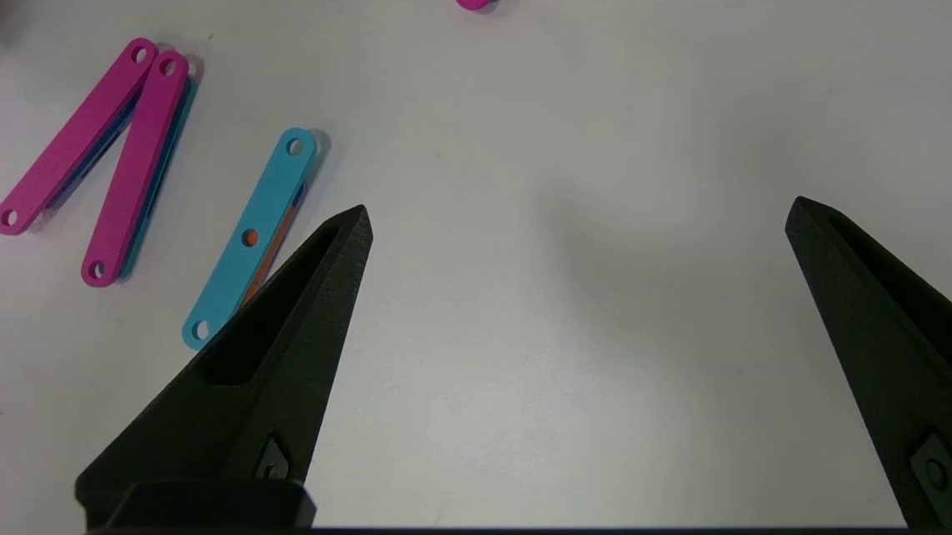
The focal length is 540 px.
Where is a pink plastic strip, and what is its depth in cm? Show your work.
Pixel: (164, 86)
Opposite edges: (96, 286), (176, 53)
Apparent size = sqrt((176 - 96)**2 + (286 - 53)**2) = 246 px
Actual size ~ 12.8 cm
Depth = focal length * actual size / apparent size = 540 * 12.8 / 246 = 28.1 cm
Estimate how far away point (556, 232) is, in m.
0.254
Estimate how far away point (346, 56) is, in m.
0.283
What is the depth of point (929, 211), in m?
0.231
